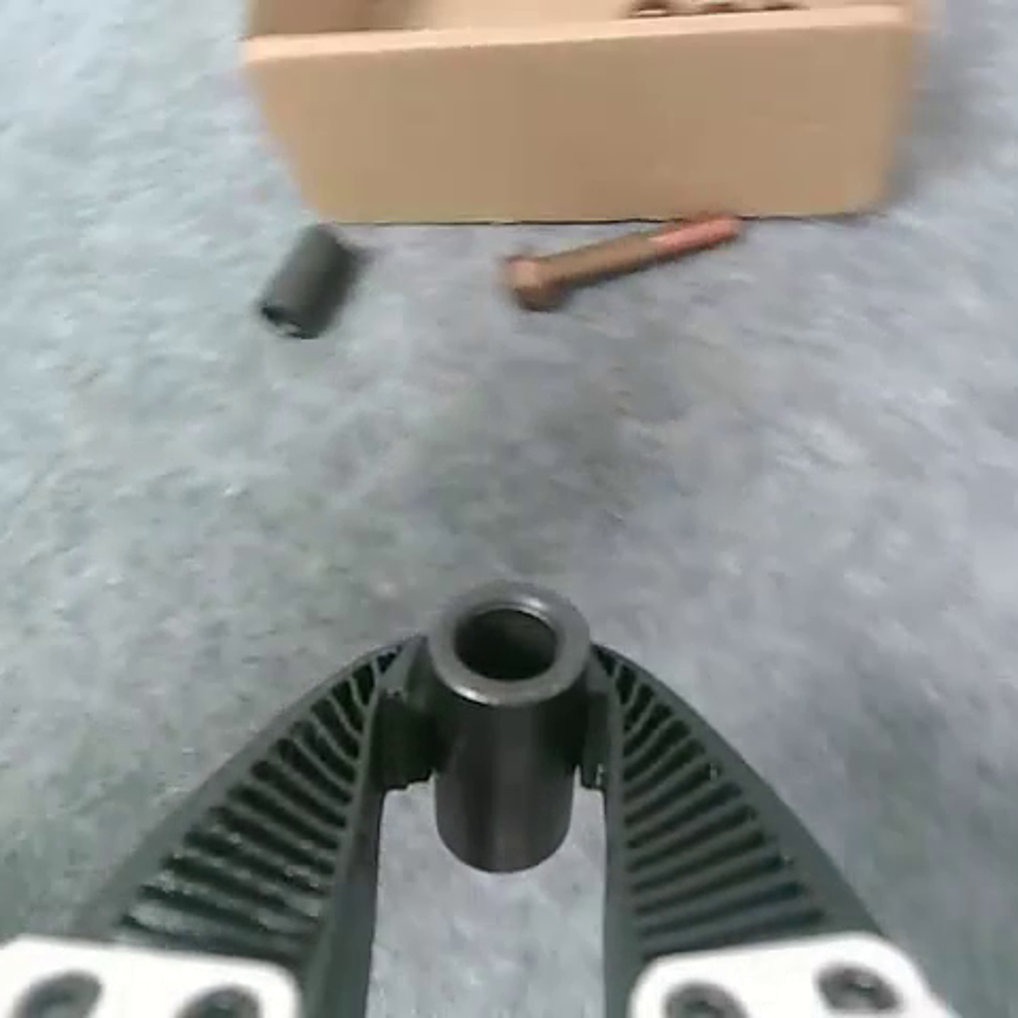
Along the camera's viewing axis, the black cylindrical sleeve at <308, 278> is 11.7 in out.
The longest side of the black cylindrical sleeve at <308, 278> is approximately 1.4 in.
